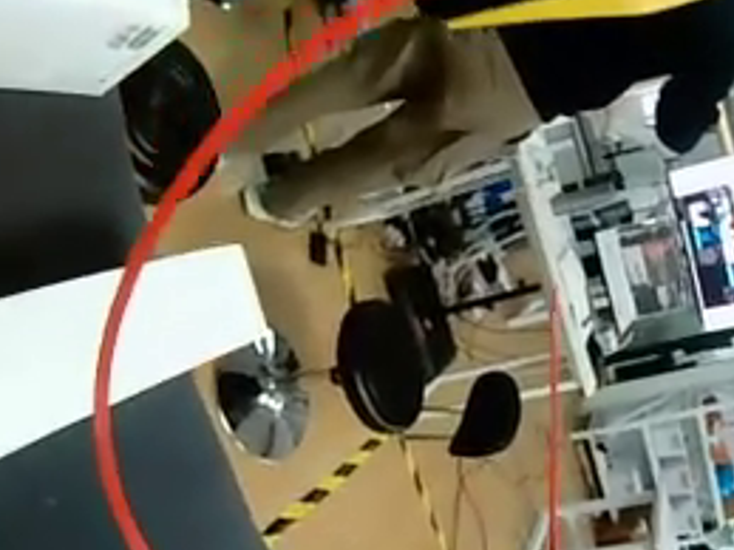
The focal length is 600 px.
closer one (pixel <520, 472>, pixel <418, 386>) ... pixel <418, 386>
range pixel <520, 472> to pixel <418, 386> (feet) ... 6.3
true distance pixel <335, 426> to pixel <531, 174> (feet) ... 3.3
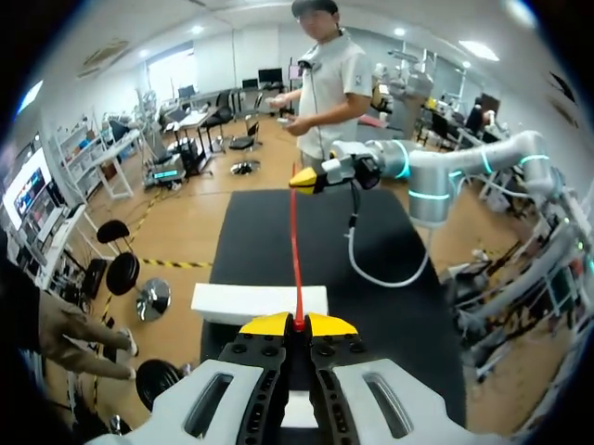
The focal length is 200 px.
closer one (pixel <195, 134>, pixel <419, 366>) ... pixel <419, 366>
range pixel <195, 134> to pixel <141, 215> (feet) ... 7.1
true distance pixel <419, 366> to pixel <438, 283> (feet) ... 0.9
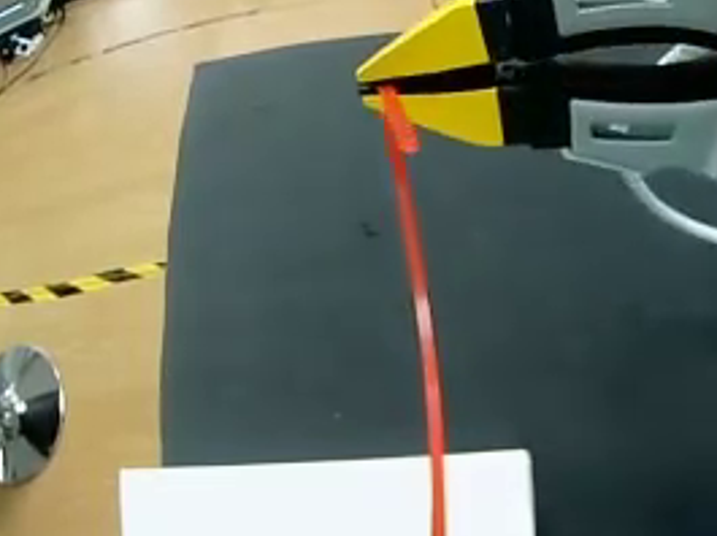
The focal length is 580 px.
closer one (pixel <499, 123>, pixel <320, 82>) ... pixel <499, 123>
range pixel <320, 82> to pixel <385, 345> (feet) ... 1.0
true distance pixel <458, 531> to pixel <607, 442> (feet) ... 0.6
